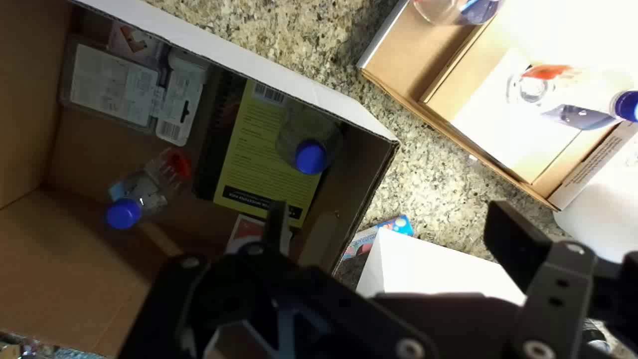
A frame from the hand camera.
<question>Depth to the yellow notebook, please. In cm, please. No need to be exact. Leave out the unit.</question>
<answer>52</answer>
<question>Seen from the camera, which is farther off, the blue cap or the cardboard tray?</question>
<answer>cardboard tray</answer>
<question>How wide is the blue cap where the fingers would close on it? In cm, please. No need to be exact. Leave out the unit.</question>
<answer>3</answer>
